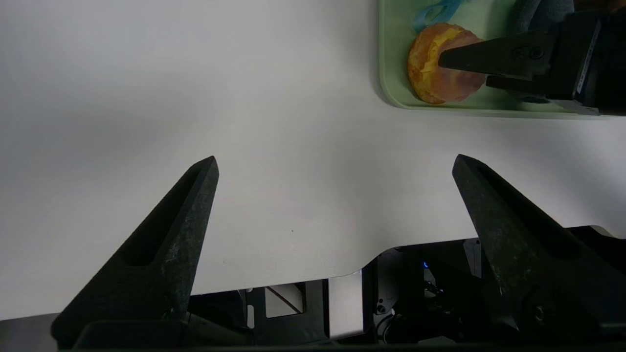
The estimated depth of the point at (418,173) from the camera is 33.6 cm.
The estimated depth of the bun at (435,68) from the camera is 29.0 cm.
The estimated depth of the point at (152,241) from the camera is 8.2 cm.
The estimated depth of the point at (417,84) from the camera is 31.1 cm.
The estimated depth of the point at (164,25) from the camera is 26.3 cm.
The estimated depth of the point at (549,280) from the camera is 7.3 cm.
